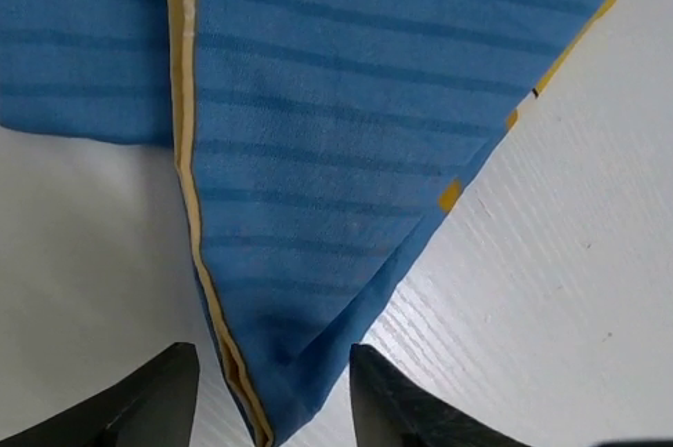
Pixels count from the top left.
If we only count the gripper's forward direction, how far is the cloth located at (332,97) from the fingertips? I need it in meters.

0.034 meters.

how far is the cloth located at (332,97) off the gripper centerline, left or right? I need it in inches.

Right by 0.6 inches.

